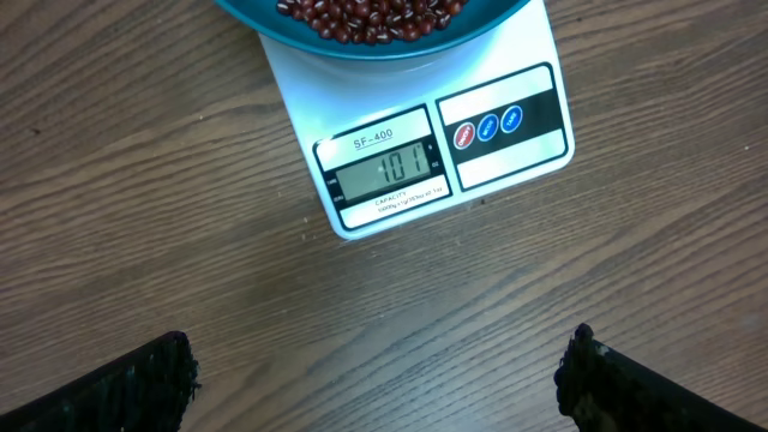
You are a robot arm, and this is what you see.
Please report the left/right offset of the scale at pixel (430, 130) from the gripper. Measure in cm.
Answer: 2.6 centimetres right.
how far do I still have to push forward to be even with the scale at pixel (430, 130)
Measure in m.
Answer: 0.151 metres.
